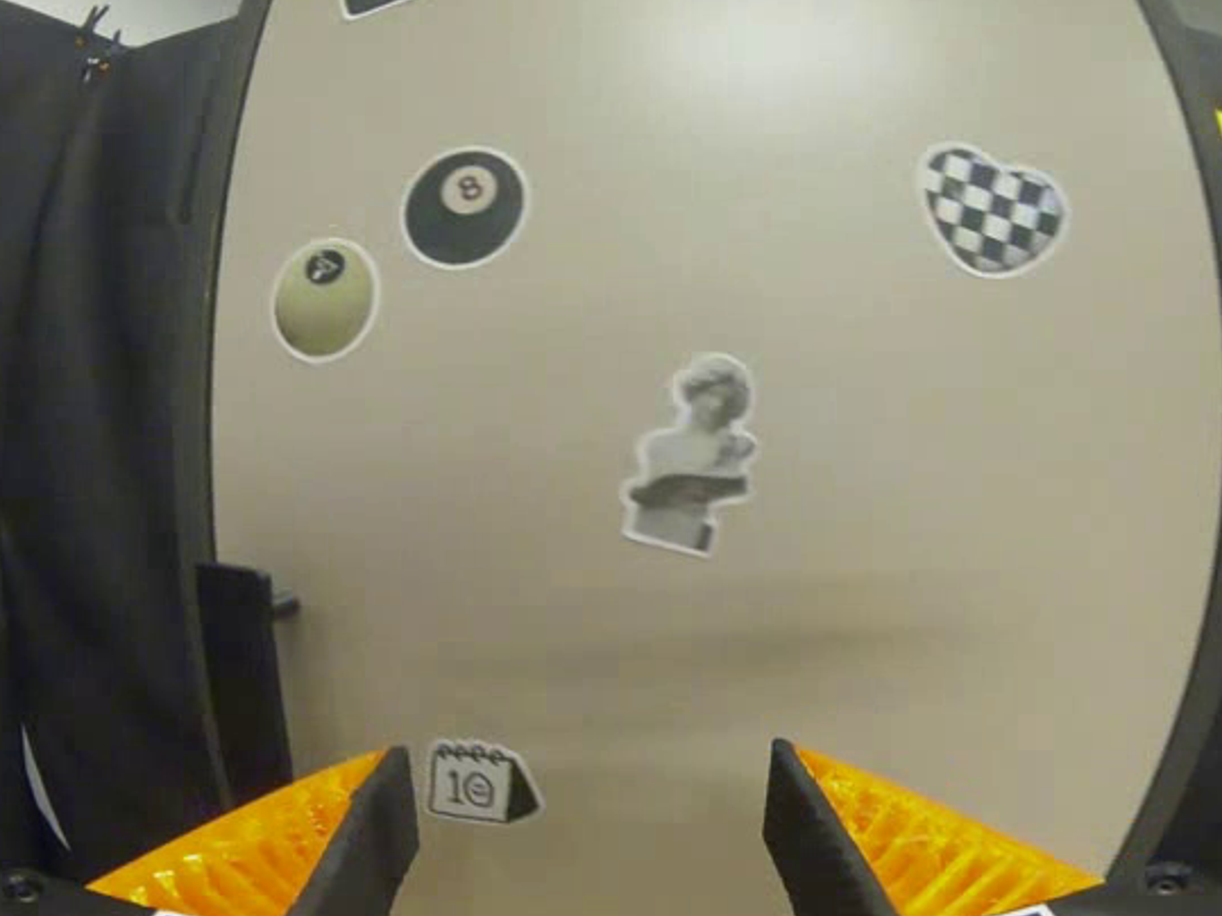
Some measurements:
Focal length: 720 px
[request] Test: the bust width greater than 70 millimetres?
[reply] no
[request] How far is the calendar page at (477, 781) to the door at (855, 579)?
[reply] roughly 155 millimetres
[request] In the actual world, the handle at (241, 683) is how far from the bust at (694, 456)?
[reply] roughly 171 millimetres
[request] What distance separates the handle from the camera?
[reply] roughly 213 millimetres
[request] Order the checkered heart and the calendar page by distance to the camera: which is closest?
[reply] the checkered heart
